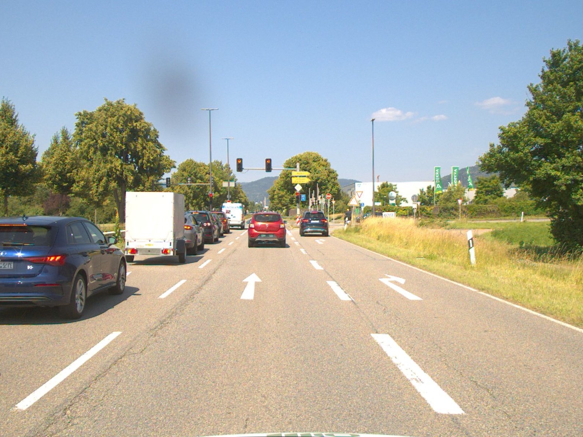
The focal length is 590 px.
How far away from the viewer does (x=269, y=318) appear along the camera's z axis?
852cm

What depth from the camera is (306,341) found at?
718 cm

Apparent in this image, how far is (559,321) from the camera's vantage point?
8625mm

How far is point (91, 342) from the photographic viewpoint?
6991 millimetres

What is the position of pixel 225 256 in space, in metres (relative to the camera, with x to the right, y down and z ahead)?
(-2.36, 1.28, 21.04)

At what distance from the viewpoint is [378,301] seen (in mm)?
10449

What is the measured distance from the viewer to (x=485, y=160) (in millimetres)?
28732

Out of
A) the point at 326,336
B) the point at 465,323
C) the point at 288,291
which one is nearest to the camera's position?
the point at 326,336

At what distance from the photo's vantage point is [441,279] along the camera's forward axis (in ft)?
45.9

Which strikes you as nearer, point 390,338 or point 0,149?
point 390,338

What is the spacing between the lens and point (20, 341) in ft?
23.1

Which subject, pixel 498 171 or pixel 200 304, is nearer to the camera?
pixel 200 304

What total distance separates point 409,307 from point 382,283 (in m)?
3.16

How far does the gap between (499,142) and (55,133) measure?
47.1 meters

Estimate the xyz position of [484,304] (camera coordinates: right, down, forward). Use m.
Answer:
(3.30, 1.40, 10.16)

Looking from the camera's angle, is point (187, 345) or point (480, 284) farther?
point (480, 284)

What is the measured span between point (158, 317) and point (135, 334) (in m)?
1.13

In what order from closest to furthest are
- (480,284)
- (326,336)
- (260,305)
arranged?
1. (326,336)
2. (260,305)
3. (480,284)

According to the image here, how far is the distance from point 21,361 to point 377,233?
32057mm

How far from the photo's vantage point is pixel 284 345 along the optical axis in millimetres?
6921

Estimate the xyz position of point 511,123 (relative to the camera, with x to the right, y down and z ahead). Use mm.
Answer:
(9747, -4009, 26211)

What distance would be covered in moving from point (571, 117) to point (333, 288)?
686 inches

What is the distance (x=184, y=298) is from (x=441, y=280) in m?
6.21
